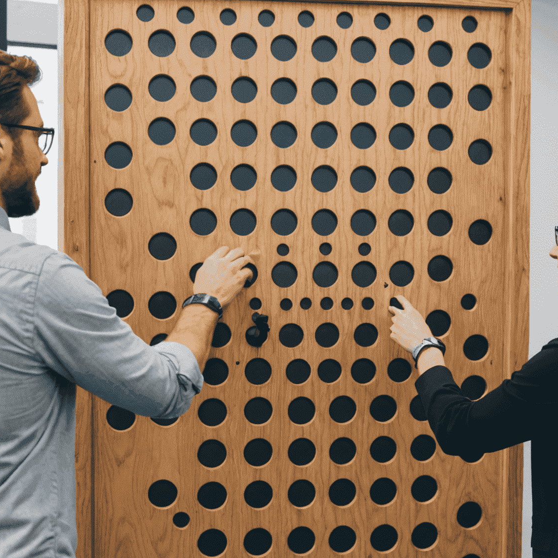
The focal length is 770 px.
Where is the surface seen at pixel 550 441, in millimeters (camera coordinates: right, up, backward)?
(482, -289, -1349)

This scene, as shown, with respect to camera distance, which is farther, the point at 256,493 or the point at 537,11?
the point at 537,11

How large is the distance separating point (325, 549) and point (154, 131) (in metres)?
0.95

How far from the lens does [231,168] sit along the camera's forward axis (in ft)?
5.31

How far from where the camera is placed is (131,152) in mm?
1590

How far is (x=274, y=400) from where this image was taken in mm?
1622

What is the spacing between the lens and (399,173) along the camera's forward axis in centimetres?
168

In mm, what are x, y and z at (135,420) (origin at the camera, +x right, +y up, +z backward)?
(-293, -289, -1567)

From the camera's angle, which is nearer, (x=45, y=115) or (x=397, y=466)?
(x=397, y=466)

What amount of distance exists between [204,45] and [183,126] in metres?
0.18

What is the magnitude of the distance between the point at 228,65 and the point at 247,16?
11cm

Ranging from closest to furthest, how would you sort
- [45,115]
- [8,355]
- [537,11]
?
1. [8,355]
2. [45,115]
3. [537,11]

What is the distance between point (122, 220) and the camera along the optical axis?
157 centimetres

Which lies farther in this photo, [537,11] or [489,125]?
[537,11]

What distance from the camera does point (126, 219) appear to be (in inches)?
61.8

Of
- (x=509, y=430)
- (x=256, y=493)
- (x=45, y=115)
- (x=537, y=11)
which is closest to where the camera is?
(x=509, y=430)

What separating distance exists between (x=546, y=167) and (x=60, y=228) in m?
3.34

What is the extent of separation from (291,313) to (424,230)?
1.13 feet

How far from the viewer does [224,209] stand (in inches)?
63.4

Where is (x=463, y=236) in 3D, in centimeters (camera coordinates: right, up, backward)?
(40, 9, -168)

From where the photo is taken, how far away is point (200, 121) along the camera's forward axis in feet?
5.32

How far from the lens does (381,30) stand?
5.51ft

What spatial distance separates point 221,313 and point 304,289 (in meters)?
0.20
